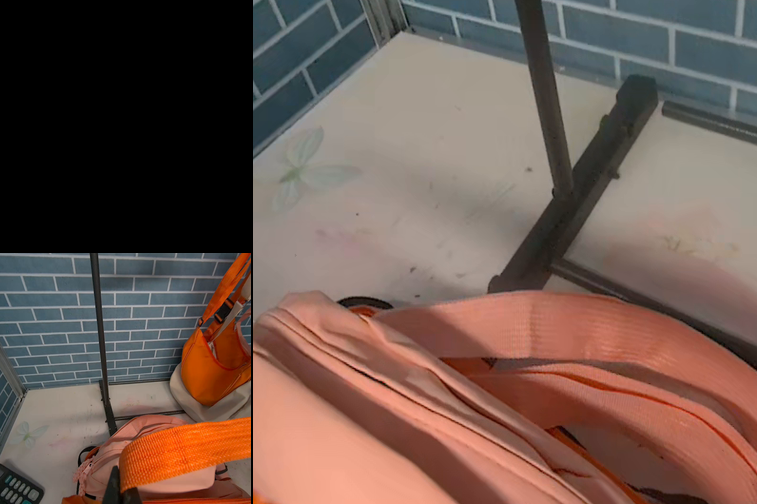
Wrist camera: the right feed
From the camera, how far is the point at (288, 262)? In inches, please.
22.1 in.
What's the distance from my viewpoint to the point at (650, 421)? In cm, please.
36.2 cm.
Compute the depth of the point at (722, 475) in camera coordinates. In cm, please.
33.9 cm.
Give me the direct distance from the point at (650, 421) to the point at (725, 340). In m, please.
0.091 m.
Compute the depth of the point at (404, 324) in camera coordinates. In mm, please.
404 mm.
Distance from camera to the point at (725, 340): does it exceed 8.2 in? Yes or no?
Yes.
